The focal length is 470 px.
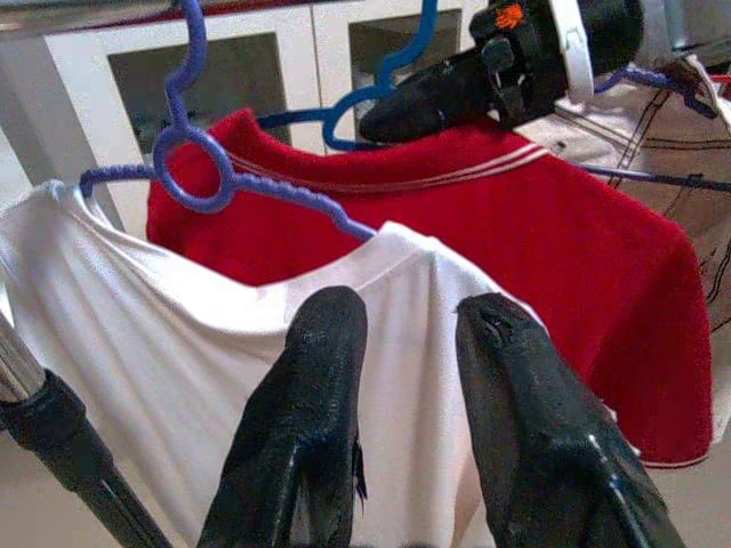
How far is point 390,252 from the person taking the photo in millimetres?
232

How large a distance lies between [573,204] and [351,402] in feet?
0.808

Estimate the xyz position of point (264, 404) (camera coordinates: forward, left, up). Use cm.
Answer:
(6.6, 1.5, -1.9)

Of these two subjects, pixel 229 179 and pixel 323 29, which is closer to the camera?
pixel 229 179

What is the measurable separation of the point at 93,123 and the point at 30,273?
41.3 centimetres

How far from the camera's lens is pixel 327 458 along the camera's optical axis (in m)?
0.062

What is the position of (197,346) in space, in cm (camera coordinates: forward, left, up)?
(29.9, 11.1, -4.7)

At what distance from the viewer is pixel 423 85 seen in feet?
0.813

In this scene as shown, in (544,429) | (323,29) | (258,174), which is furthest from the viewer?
(323,29)

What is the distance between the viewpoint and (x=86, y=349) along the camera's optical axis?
320 mm

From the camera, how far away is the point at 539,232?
28.3 cm

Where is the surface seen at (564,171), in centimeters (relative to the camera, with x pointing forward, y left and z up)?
(26.9, -11.3, 5.9)

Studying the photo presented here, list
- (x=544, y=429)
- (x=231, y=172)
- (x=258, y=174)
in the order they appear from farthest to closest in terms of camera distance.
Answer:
(x=258, y=174) > (x=231, y=172) > (x=544, y=429)

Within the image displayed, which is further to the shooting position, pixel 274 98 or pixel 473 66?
pixel 274 98

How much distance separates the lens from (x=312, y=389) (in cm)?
6.7

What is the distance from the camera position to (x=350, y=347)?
7.8 cm

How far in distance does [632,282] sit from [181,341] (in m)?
0.287

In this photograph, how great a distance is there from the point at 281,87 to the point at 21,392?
1.997 ft

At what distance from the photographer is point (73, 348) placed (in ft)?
1.058

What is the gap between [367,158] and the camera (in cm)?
27.8

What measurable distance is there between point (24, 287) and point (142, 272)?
92mm

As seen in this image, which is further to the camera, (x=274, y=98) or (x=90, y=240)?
(x=274, y=98)

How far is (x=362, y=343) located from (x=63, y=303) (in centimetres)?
29.8
